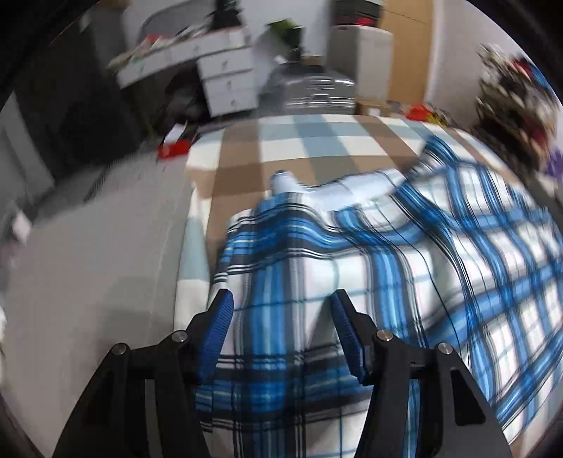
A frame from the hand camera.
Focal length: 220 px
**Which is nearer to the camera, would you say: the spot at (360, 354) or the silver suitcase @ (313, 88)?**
The spot at (360, 354)

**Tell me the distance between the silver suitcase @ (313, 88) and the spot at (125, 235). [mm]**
1246 mm

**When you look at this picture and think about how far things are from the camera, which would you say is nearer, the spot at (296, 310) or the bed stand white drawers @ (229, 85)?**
The spot at (296, 310)

